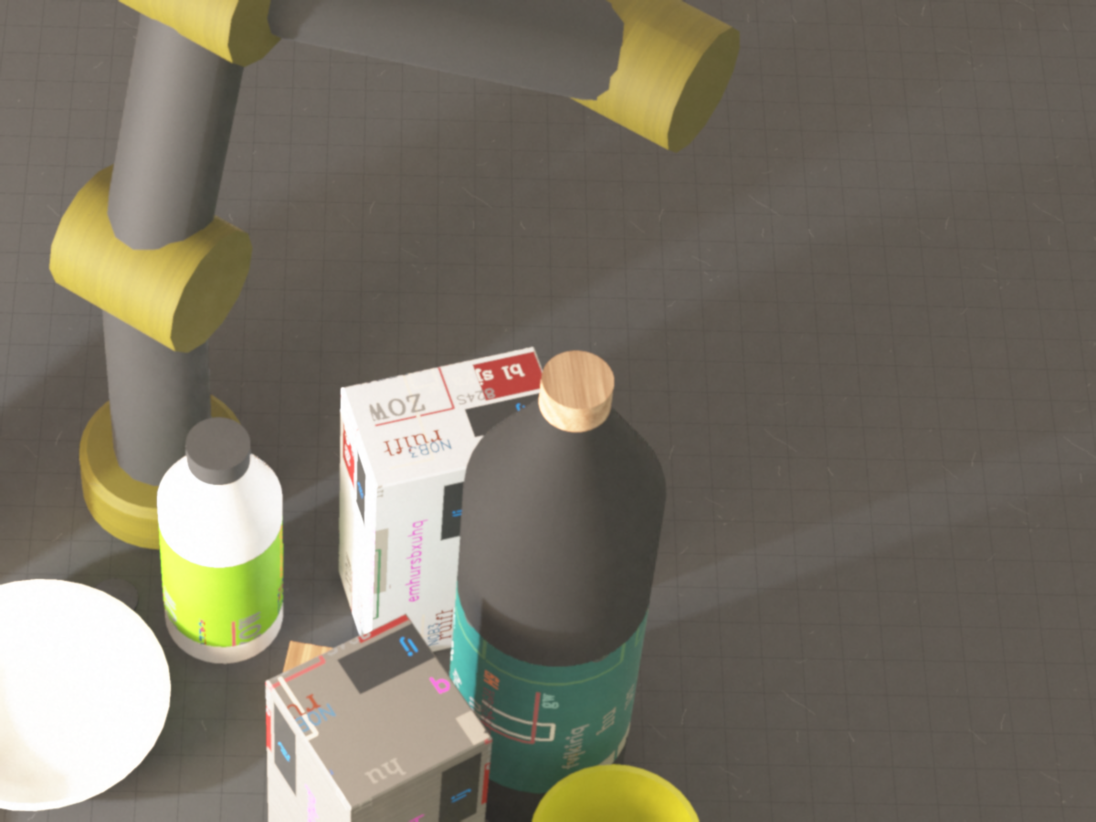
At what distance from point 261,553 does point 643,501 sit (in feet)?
0.79

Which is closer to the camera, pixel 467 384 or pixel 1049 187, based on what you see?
pixel 467 384

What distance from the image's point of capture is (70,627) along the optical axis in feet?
5.27

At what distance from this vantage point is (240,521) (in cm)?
152.8

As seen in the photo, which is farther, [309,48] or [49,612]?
[309,48]

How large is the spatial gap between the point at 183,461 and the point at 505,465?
8.73 inches

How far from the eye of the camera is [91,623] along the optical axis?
1.60 m

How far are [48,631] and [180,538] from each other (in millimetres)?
114

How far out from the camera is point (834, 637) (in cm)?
164.6

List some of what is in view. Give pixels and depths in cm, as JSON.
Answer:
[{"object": "bottle", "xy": [555, 583], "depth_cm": 138.9}]

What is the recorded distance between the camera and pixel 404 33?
1.44m

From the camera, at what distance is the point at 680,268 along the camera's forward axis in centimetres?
177.9

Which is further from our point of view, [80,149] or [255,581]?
[80,149]

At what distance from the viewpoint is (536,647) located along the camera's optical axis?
1433 millimetres

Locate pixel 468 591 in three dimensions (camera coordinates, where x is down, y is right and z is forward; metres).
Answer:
(0.080, -0.035, 1.440)

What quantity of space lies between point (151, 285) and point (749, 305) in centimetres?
40.3

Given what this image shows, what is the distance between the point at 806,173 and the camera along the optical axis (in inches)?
71.81

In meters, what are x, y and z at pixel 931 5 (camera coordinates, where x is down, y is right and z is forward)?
(-0.238, 0.225, 1.905)
